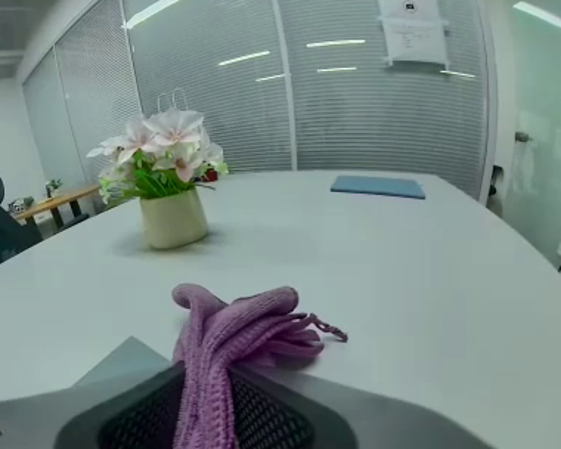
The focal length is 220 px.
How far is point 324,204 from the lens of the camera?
0.47 m

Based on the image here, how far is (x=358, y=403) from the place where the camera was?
0.12 m

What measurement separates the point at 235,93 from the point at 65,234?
1.26 metres

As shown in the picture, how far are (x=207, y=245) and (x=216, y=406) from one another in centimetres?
25.1

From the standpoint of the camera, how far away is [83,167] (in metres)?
1.80

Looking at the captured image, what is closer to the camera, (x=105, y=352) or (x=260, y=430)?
(x=260, y=430)

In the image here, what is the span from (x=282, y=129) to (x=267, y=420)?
1410 mm

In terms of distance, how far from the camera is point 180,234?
0.30 metres

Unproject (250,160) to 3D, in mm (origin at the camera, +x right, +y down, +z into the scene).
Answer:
(-181, -415, 1435)

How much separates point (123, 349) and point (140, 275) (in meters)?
0.13

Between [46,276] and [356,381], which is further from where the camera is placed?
[46,276]

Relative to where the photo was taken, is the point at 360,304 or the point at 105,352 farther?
the point at 360,304

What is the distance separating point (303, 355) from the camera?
12.9 centimetres

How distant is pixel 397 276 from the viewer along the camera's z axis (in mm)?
232

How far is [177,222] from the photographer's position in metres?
0.30

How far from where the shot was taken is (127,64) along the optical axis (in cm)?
133.7

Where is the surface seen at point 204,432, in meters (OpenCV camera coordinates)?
(-0.026, 0.086, 0.065)
